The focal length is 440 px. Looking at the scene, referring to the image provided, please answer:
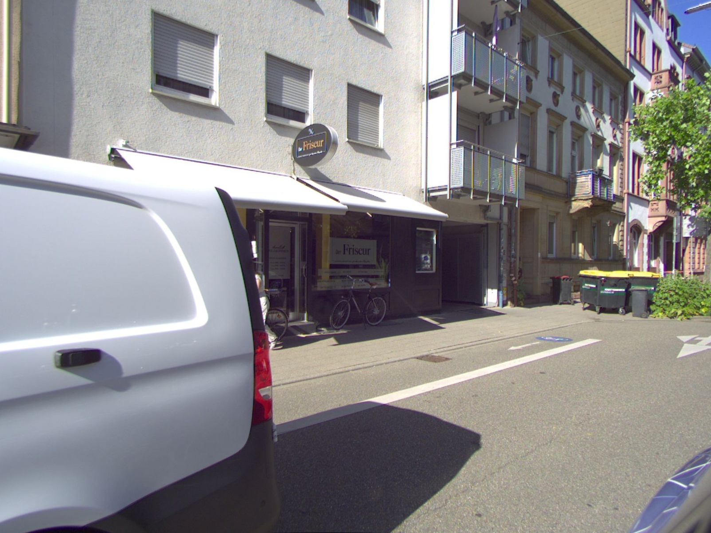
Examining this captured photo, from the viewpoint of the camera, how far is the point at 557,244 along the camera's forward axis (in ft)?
60.9

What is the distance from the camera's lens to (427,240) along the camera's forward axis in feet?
41.6

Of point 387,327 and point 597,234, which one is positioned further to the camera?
point 597,234

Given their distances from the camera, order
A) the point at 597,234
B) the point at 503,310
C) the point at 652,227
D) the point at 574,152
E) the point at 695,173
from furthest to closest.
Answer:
the point at 652,227 → the point at 597,234 → the point at 574,152 → the point at 695,173 → the point at 503,310

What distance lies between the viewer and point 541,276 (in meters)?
17.0

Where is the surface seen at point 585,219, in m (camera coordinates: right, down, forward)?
(10.12, -1.99, 20.05)

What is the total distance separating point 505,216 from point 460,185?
446 centimetres

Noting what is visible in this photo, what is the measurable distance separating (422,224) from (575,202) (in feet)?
31.6

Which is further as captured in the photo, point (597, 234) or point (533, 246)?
point (597, 234)

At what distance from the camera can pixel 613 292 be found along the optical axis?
574 inches

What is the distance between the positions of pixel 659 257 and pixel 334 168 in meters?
27.0

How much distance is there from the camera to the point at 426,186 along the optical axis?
12050 millimetres

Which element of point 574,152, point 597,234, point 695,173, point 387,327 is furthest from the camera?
point 597,234

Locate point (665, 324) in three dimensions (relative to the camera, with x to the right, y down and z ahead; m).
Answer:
(8.10, 1.47, 12.08)

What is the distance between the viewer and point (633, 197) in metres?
24.5

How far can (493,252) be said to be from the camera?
15305mm

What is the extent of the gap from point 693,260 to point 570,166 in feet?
73.2

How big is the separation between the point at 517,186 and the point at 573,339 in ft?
17.2

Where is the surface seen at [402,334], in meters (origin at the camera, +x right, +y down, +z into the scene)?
(1.01, 1.39, 9.43)

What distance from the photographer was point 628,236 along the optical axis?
2385cm

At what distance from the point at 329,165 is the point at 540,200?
1022 centimetres

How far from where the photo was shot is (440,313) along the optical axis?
1264 cm

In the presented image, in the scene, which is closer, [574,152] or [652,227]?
[574,152]
